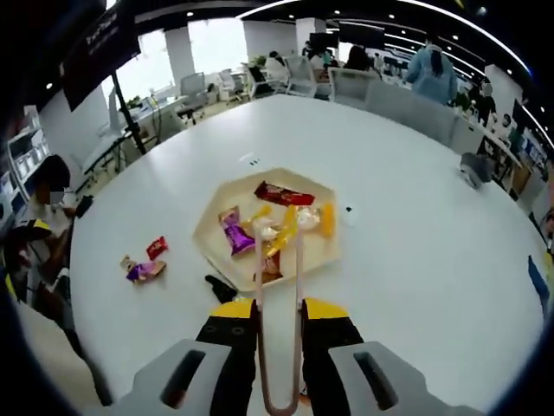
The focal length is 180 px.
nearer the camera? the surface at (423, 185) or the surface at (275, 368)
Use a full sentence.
For the surface at (423, 185) versus the surface at (275, 368), closer to the camera is the surface at (275, 368).
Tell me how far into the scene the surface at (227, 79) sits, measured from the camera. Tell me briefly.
The surface at (227, 79) is at a depth of 3.339 m.
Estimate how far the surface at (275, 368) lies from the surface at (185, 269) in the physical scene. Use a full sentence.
The distance separating the surface at (185, 269) and the surface at (275, 368) is roughly 0.184 m.
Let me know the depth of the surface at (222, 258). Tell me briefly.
The surface at (222, 258) is at a depth of 0.241 m.
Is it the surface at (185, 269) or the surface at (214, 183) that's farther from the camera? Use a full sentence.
For the surface at (185, 269) versus the surface at (214, 183), the deeper object is the surface at (214, 183).
